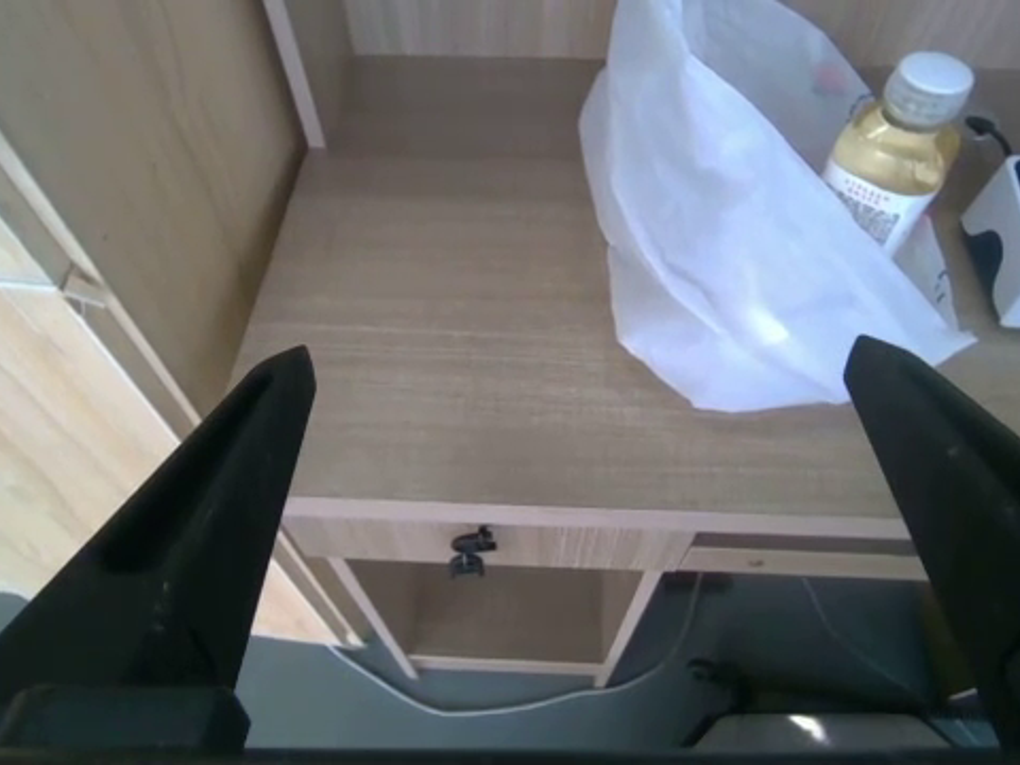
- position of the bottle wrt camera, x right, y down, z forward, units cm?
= 21.6, -14.1, 39.2
